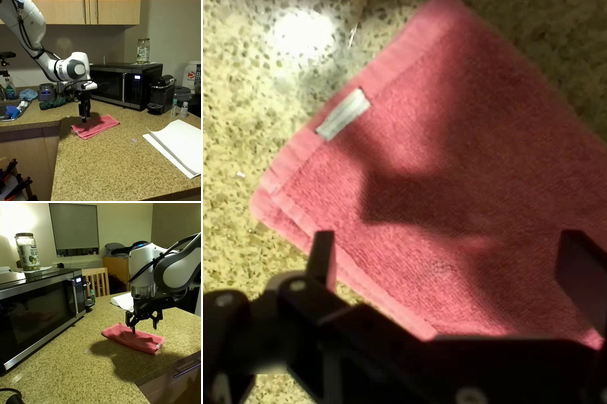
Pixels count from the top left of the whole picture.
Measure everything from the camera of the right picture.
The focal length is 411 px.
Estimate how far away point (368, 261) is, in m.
0.227
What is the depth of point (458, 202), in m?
0.208
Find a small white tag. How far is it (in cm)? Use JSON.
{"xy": [344, 114], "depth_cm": 19.6}
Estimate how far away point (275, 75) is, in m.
0.200
